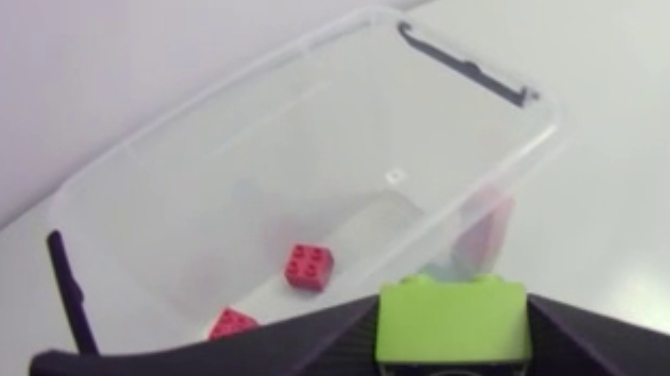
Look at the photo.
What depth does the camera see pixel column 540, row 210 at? Around 40.7 cm
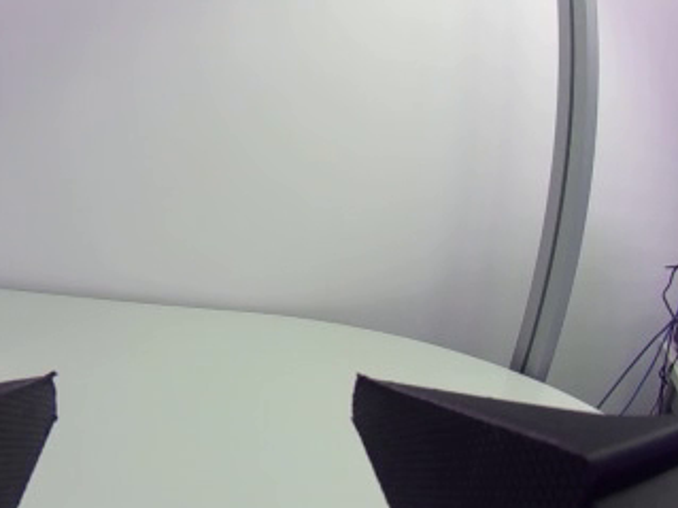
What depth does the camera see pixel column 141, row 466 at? Around 34.1 cm
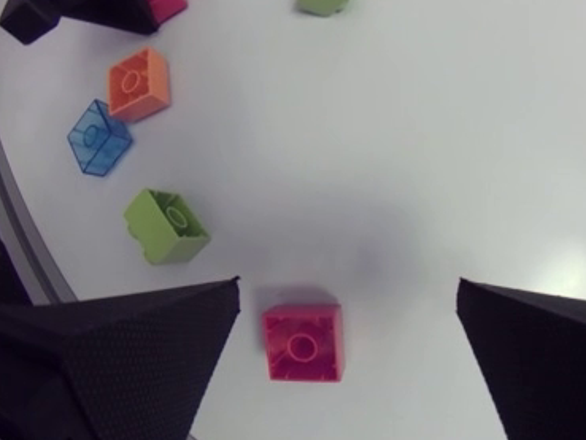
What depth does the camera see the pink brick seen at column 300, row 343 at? Around 15.4 cm
